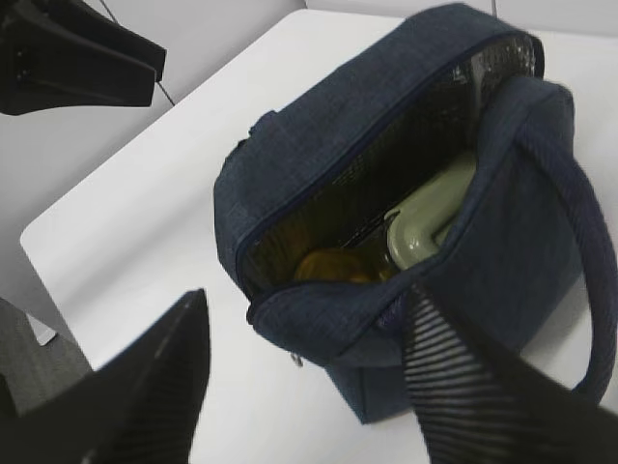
Compute the depth of the bag near (512,231) in camera coordinates. Answer: 0.22 m.
Which way is the bag near (512,231) from the gripper, left or right? Answer: Right.
